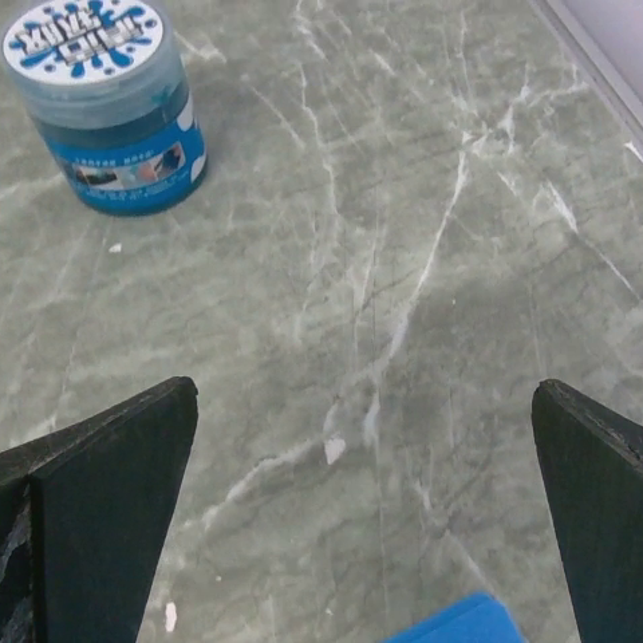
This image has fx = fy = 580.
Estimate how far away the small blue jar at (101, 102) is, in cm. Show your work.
Actual size ≈ 6.1 cm
Endpoints: (38, 130), (183, 68)
Size in the image = √((183 − 38)² + (130 − 68)²) = 158 px
Distance = focal length × actual size / size in the image = 580 × 6.1 / 158 = 22.4 cm
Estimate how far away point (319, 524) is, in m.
0.200
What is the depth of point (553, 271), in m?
0.262
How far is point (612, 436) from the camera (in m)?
0.100
